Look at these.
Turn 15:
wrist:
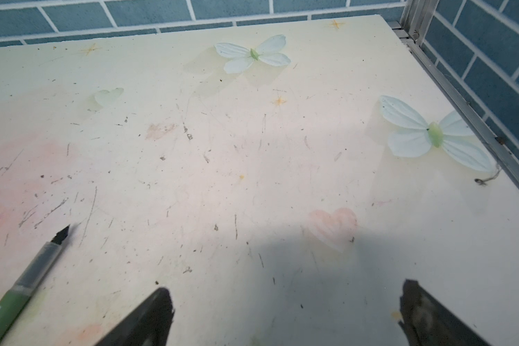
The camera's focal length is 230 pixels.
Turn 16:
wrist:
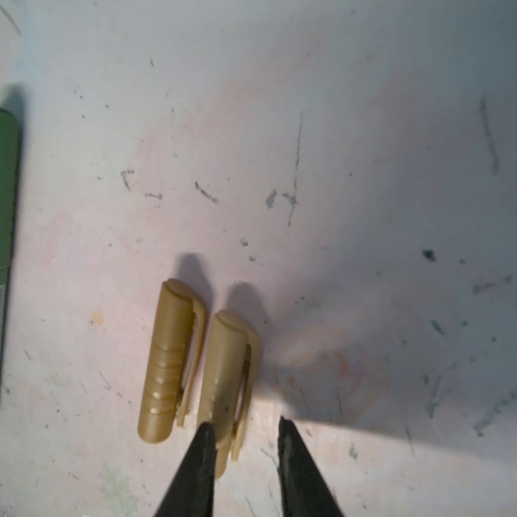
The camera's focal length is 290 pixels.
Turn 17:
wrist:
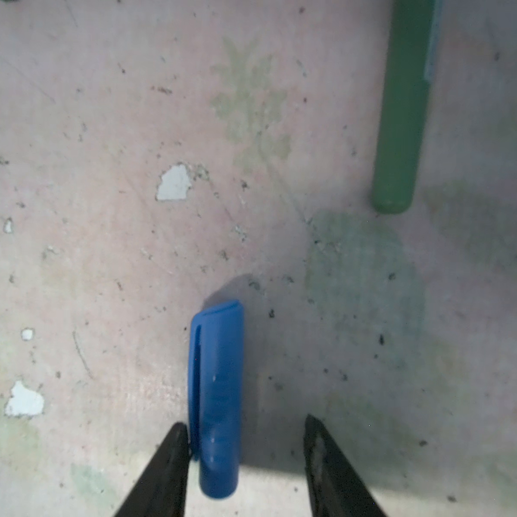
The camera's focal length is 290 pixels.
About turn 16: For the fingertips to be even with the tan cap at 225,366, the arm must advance 1 cm.
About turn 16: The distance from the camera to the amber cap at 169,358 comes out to 10 cm.
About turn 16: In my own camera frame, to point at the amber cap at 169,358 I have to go up.
